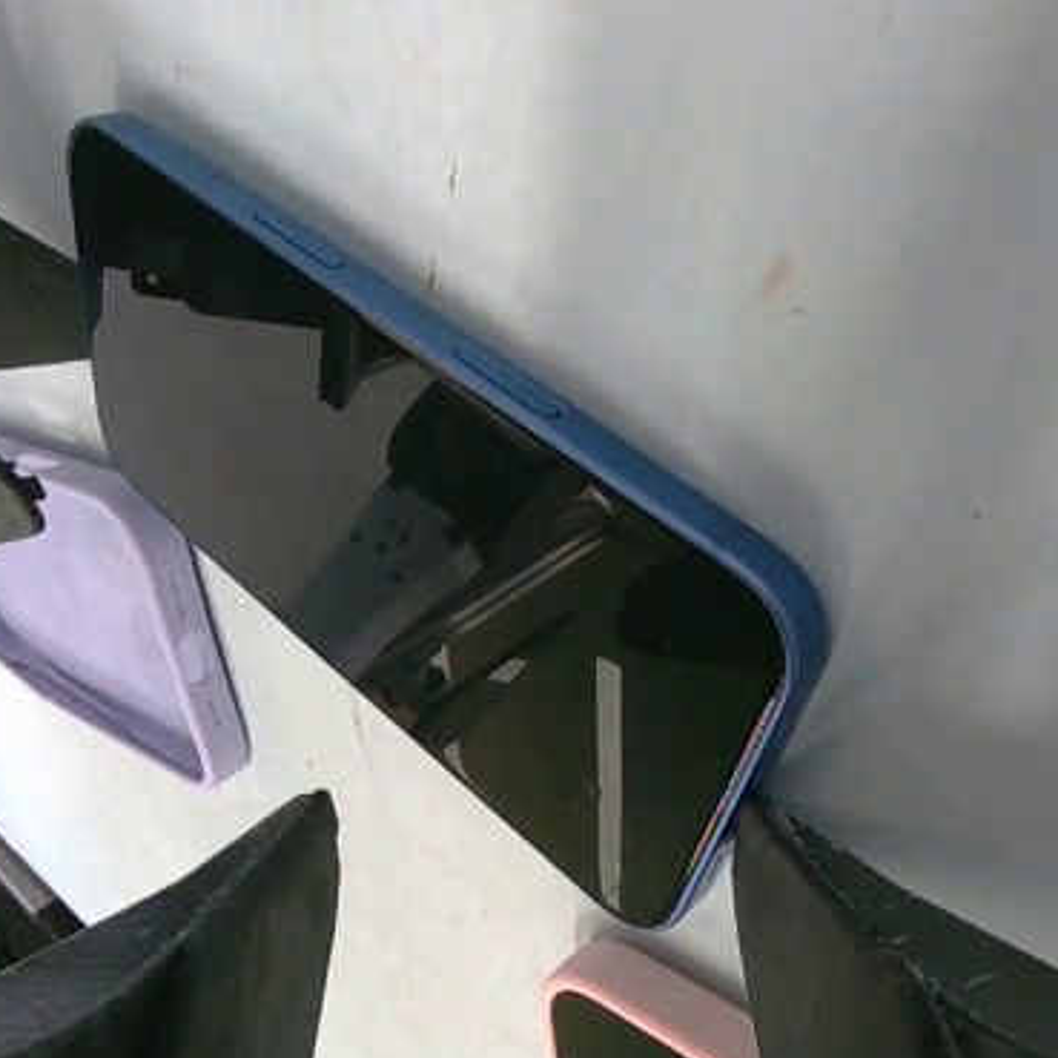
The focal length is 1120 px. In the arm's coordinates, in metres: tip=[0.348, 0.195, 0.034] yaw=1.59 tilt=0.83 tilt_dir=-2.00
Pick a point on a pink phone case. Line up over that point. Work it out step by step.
Pink phone case: at (678, 1010)
Going straight down, the gripper lands at: (598, 742)
Gap right in the picture ≈ 0.017 m
Gap up in the picture ≈ -0.044 m
Picture right, in the arm's axes = (cos(yaw), sin(yaw)) = (cos(1.59), sin(1.59)) = (-0.019, 1.000)
Picture up, in the arm's axes = (-sin(yaw), cos(yaw)) = (-1.000, -0.019)
Move = gap right × picture right + gap up × picture up = 0.017 × (-0.019, 1.000) + (-0.044) × (-1.000, -0.019) = (0.044, 0.018) m
Goal = tip + move = (0.348, 0.195) + (0.044, 0.018) = (0.392, 0.213) m
Length of the move = √(0.044² + 0.018²) = 0.048 m
Already lined up (within 0.02 m)? 0.048 ≥ 0.02, so no
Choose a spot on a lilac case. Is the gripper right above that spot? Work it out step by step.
Lilac case: at (90, 609)
Going straight down, the gripper lands at: (598, 742)
Gap right in the picture ≈ -0.178 m
Gap up in the picture ≈ -0.050 m, after correcting for the viewing angle (in raw pixels, the point is above the landing spot)
Picture right, in the arm's axes = (cos(yaw), sin(yaw)) = (cos(1.59), sin(1.59)) = (-0.019, 1.000)
Picture up, in the arm's axes = (-sin(yaw), cos(yaw)) = (-1.000, -0.019)
Move = gap right × picture right + gap up × picture up = -0.178 × (-0.019, 1.000) + (-0.050) × (-1.000, -0.019) = (0.053, -0.177) m
Goal = tip + move = (0.348, 0.195) + (0.053, -0.177) = (0.401, 0.018) m
Length of the move = √(0.053² + (-0.177)²) = 0.185 m
Lined up (within 0.02 m)? 0.185 ≥ 0.02, so no
